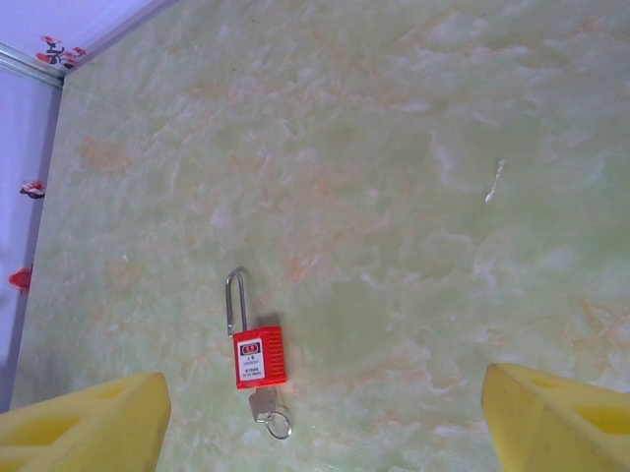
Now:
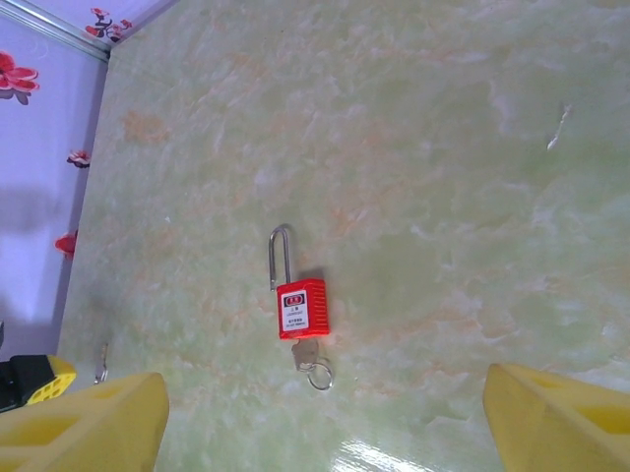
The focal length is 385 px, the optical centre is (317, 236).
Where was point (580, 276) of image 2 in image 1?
[518, 328]
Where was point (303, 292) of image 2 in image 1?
[259, 341]
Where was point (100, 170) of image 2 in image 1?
[56, 203]
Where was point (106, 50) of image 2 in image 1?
[60, 77]
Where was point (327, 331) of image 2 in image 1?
[284, 380]
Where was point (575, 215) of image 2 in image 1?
[512, 268]
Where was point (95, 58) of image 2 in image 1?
[49, 85]
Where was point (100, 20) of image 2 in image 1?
[52, 47]
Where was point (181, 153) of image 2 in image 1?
[137, 190]
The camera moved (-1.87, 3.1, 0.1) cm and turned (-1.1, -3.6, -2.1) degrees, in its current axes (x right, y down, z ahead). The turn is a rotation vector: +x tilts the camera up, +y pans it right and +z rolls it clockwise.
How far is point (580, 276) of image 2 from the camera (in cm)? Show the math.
Match in image 1: (518, 328)
Lens distortion: small
Without the rotation = (518, 328) rotated by (1.1, 3.6, 2.1) degrees = (545, 331)
Shift in y = 331 - 276 = 55 px
Pixels from centre = 331 - 236 = 95 px
Depth = (focal length × move down - pixels from centre × move ahead) / shift = (385 × 3.1 - 95 × 0.1) / 55 = (1193.5 - 9.5) / 55 = 1184 / 55 = 21.5 cm
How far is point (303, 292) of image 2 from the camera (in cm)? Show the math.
Match in image 1: (259, 341)
Lens distortion: small
Without the rotation = (259, 341) rotated by (1.1, 3.6, 2.1) degrees = (280, 331)
Shift in y = 331 - 292 = 39 px
Pixels from centre = 331 - 236 = 95 px
Depth = (focal length × move down - pixels from centre × move ahead) / shift = (385 × 3.1 - 95 × 0.1) / 39 = (1193.5 - 9.5) / 39 = 1184 / 39 = 30.4 cm
